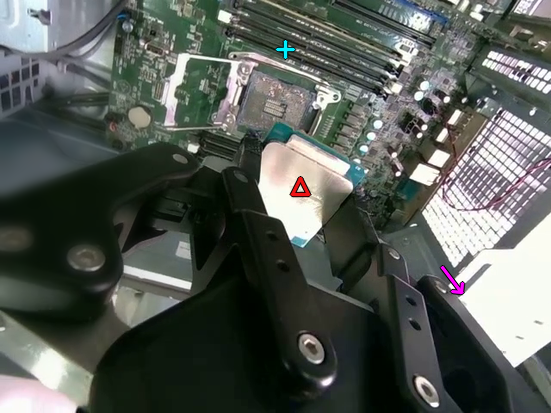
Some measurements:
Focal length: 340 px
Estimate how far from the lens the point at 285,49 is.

279 millimetres

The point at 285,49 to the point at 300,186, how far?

178 millimetres

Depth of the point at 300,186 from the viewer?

147 millimetres

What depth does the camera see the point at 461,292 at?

247 millimetres

